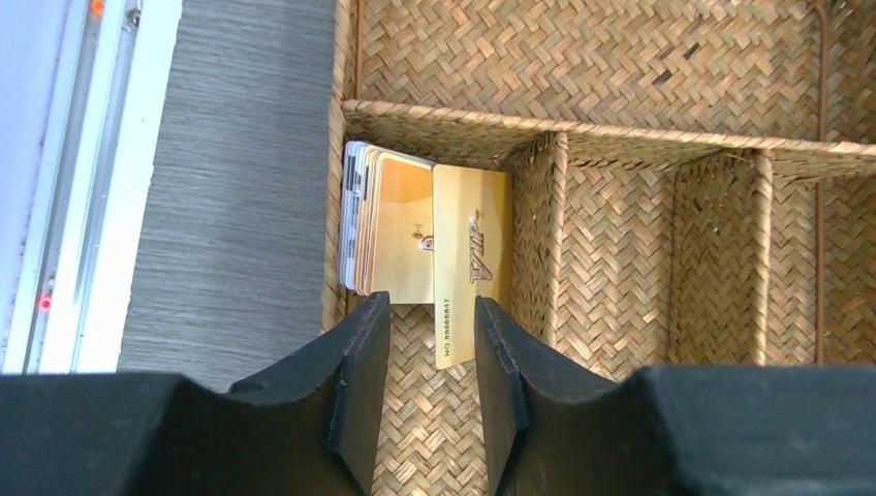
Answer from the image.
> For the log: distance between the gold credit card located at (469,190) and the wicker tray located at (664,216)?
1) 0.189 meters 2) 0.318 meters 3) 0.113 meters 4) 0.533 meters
3
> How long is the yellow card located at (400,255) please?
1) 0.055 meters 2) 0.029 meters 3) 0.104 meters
1
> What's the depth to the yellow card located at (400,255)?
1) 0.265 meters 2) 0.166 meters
2
